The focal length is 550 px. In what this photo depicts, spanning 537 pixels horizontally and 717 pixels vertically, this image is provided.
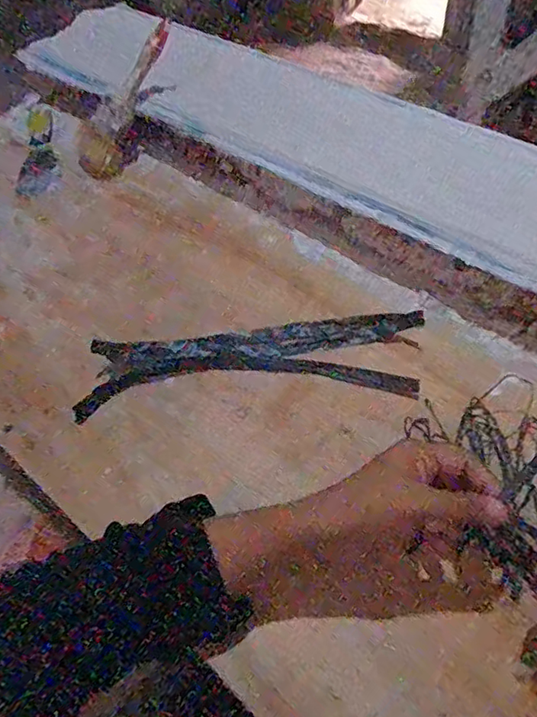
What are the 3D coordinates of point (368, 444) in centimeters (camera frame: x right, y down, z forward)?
(8.2, 7.1, 45.2)

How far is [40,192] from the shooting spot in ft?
2.13

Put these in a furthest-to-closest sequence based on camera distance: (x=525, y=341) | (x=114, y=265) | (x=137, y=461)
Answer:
1. (x=114, y=265)
2. (x=525, y=341)
3. (x=137, y=461)

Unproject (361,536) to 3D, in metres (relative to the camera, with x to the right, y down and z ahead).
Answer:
(0.067, 0.128, 0.396)

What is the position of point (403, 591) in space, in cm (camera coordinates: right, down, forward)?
(9.4, 16.2, 38.1)

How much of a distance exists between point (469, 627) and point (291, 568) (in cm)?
12.4

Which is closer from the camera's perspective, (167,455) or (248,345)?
(167,455)

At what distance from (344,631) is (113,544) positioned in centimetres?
16.7

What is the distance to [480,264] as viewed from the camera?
49.1 cm

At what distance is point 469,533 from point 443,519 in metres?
0.02

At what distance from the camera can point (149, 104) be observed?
665mm

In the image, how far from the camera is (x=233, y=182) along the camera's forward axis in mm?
629

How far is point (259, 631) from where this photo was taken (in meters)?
0.37

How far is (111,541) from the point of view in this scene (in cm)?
36.8

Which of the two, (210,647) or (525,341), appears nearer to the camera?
(210,647)

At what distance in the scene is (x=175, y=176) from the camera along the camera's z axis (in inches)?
25.42

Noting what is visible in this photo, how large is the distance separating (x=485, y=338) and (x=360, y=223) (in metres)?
0.17

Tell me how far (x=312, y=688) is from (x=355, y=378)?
0.24 meters

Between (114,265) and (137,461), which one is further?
(114,265)

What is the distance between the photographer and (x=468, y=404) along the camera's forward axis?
46.5 centimetres

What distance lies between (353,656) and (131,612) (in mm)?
150

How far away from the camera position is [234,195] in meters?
0.62

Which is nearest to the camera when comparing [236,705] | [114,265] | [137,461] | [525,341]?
[236,705]
